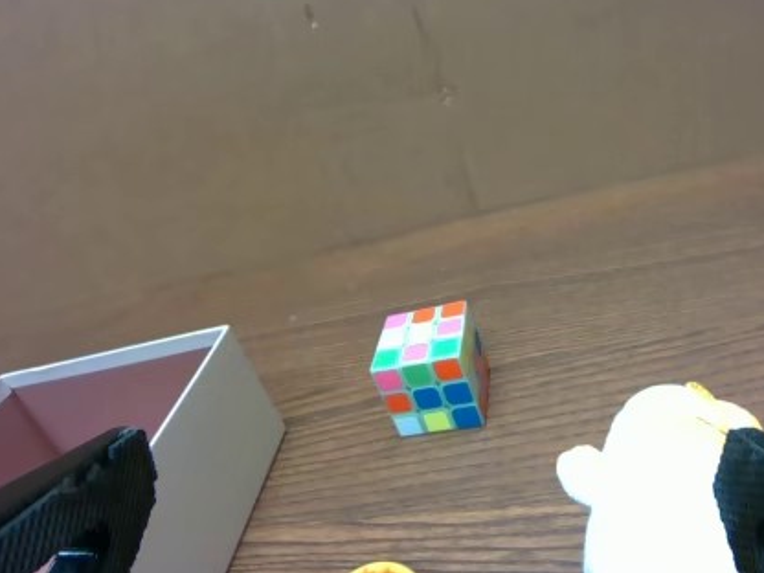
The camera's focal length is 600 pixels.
How much reach is still needed along the approach axis to get level with the colour cube, in m? Leave out the unit. Answer: 0.210
